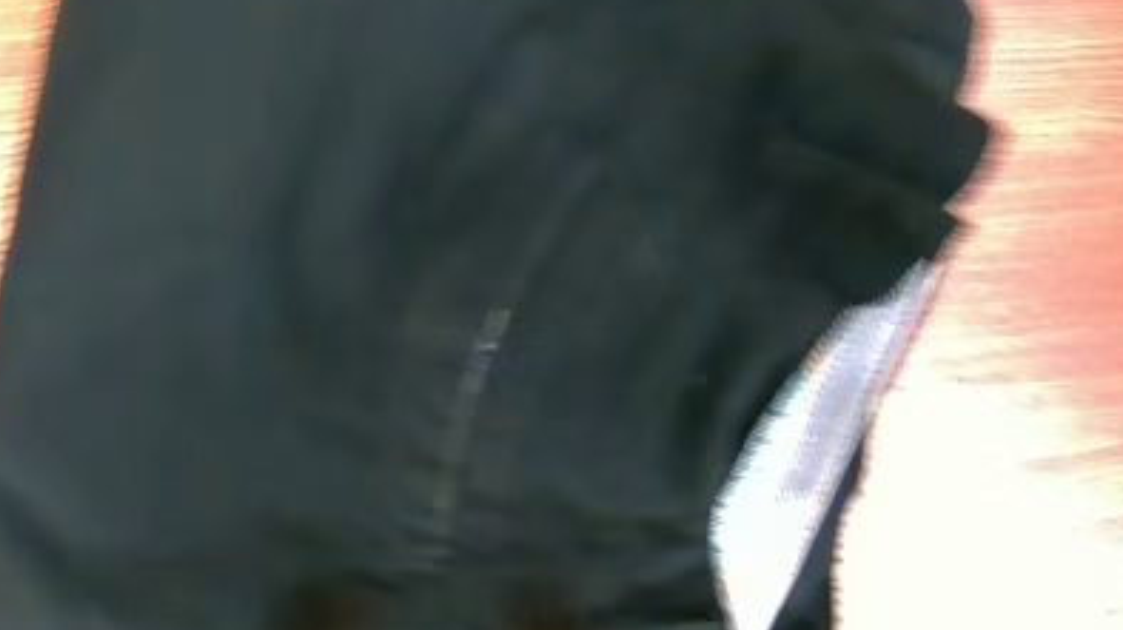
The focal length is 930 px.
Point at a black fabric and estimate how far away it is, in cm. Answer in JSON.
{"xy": [505, 135], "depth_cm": 26.6}
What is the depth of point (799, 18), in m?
0.28
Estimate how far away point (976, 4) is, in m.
0.30
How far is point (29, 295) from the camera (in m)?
0.25
